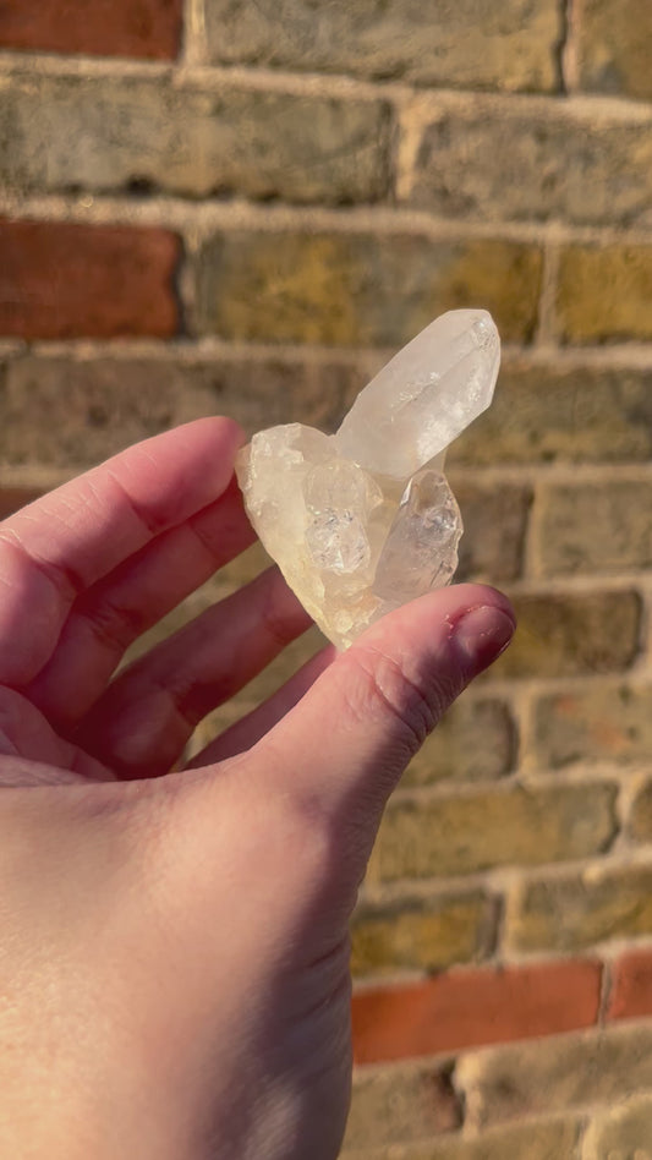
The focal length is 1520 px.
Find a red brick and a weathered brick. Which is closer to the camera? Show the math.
Red brick: at (475, 1010), depth ~ 96.8 cm
Weathered brick: at (360, 285), depth ~ 84.5 cm
Depths: 84.5 < 96.8
Closer to the camera: weathered brick
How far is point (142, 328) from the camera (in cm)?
82.4
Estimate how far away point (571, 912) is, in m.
0.97
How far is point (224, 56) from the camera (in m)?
0.80
